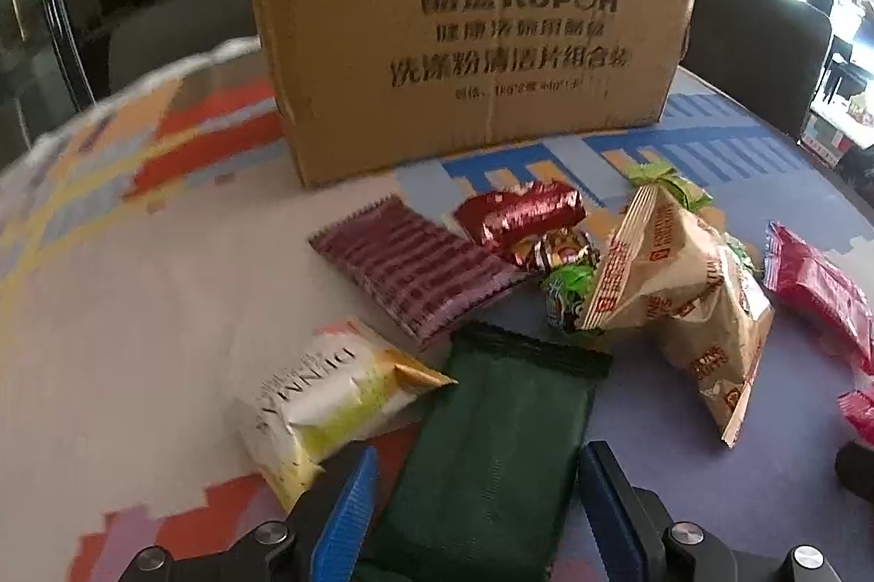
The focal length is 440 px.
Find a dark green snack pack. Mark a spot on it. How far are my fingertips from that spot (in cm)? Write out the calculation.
Where the fingertips would meet: at (476, 453), depth: about 13.1 cm
Dark green snack pack: at (461, 546), depth: about 10.2 cm
Ahead = object depth - fingertip depth = 10.2 - 13.1 = -2.9 cm
Right of the fingertips: about -0.4 cm
Down from the fingertips: about 1.8 cm
Straight-line distance = sqrt(ahead^2 + right^2 + down^2) = sqrt((-2.9)^2 + (-0.4)^2 + 1.8^2) = 3.4 cm
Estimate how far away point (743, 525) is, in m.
0.11
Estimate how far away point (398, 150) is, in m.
0.20
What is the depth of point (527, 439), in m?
0.12
